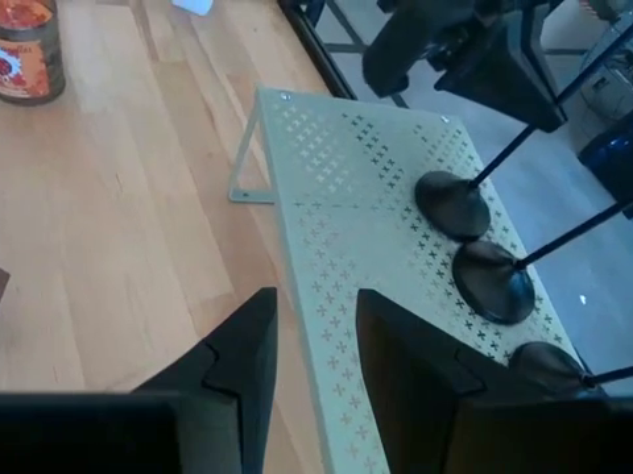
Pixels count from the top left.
Query: I'd like to know how much farther the surface at column 303, row 408 is than the surface at column 3, row 353 from where the camera is. Answer in m. Use a full sentence.
Result: Depth-wise, the surface at column 303, row 408 exceeds the surface at column 3, row 353 by 0.072m.
Query: Find which of the surface at column 15, row 80 and the surface at column 616, row 165 lies farther from the camera. Use a full sentence.
Result: Between the surface at column 15, row 80 and the surface at column 616, row 165, the more distant from the lens is the surface at column 616, row 165.
Query: Say how far the surface at column 616, row 165 is from the surface at column 3, row 353. Answer in m. Use a full sentence.
Result: The segment joining the surface at column 616, row 165 and the surface at column 3, row 353 has a length of 2.822m.
Query: Calculate the distance from the surface at column 375, row 429 to the surface at column 15, row 80. Answer in m. Use a full sentence.
Result: Taking depth into account, the surface at column 375, row 429 and the surface at column 15, row 80 are 0.434m apart.
